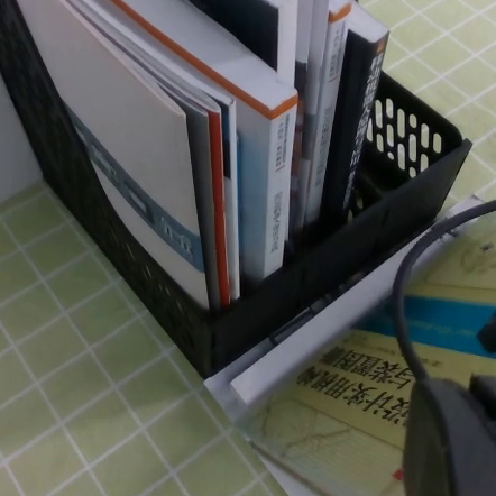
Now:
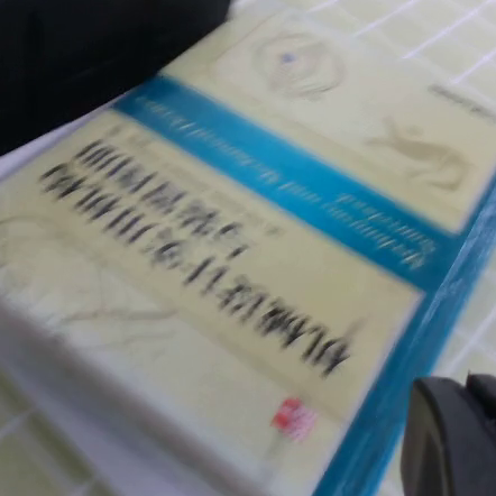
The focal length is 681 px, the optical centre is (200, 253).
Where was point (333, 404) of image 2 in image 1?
out of view
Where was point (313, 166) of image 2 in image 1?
hidden
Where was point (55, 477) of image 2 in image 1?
out of view
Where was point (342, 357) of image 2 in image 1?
out of view
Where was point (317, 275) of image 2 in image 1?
hidden
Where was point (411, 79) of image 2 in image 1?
out of view
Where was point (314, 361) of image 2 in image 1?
out of view
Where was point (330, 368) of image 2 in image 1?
out of view
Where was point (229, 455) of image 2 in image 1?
out of view
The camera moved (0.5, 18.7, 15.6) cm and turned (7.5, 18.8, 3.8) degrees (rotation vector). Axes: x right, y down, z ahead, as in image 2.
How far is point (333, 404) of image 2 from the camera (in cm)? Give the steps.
Match in image 1: out of view, so can't triangulate
Depth by eye: about 25.3 cm
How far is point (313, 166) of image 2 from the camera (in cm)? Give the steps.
Match in image 1: hidden, so can't triangulate
Depth by eye: about 32.9 cm
